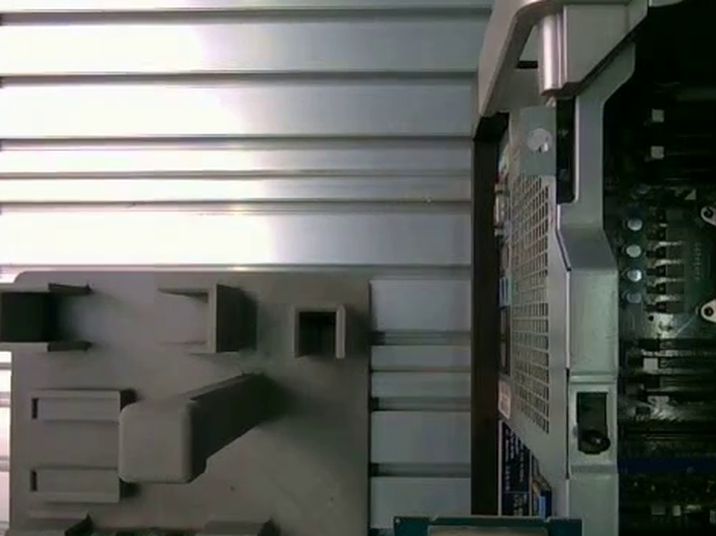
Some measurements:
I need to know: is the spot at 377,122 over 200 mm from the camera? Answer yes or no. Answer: Yes.
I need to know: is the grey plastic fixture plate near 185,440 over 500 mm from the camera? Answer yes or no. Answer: No.
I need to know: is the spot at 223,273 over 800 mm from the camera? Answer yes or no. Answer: No.
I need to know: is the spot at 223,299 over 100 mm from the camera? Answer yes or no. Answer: Yes.
